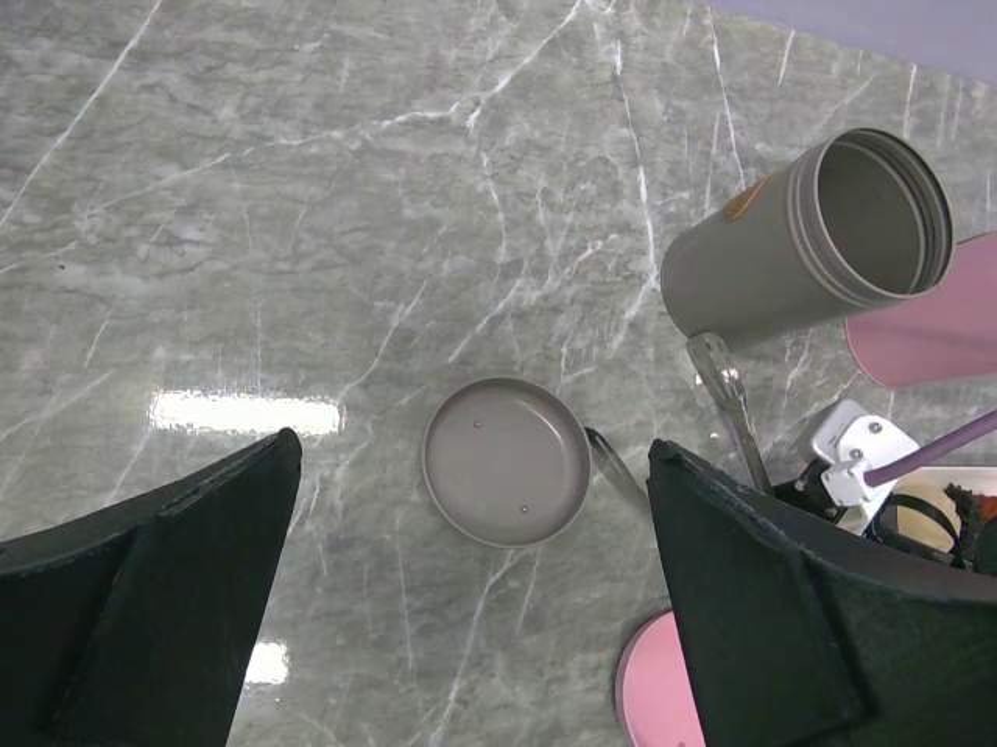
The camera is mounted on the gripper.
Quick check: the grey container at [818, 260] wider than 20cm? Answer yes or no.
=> no
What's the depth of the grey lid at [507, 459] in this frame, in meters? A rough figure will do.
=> ~0.41m
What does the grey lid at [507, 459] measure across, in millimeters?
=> ~113mm
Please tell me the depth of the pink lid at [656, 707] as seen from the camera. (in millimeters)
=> ~411mm
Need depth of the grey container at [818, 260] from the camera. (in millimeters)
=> ~339mm
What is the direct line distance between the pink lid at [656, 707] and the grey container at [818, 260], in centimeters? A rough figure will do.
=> ~31cm
